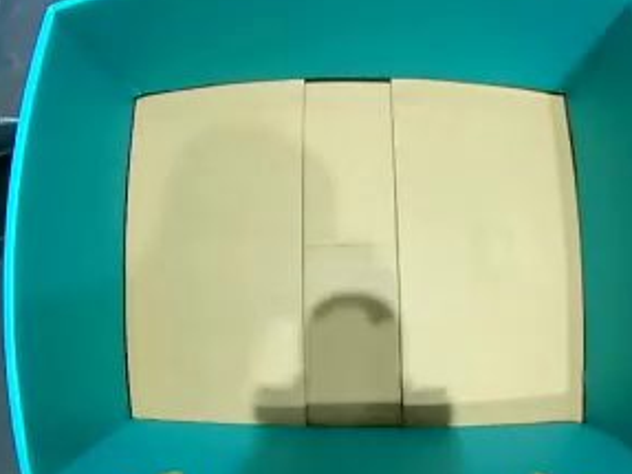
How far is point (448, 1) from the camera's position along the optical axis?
0.254 metres

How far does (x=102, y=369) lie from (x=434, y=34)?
0.325 meters

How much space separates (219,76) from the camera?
1.140 ft

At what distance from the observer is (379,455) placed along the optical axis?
0.846 feet

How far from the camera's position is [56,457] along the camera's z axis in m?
0.228

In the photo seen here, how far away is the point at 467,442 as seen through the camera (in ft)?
0.887

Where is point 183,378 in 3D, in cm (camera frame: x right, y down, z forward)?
(-10.1, 10.2, 33.0)

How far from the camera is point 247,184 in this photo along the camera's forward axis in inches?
13.64

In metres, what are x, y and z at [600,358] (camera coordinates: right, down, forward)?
(0.202, 0.081, 0.281)

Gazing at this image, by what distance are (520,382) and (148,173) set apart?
1.079ft

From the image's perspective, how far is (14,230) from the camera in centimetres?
22.3

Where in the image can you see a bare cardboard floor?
(353, 252)

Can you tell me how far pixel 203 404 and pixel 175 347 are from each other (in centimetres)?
4.8

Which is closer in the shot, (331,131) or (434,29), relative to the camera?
(434,29)

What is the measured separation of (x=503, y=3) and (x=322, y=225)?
0.197 metres

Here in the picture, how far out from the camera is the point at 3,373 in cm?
35.9

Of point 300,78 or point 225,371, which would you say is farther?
point 300,78

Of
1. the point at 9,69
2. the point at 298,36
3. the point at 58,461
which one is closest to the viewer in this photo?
the point at 58,461
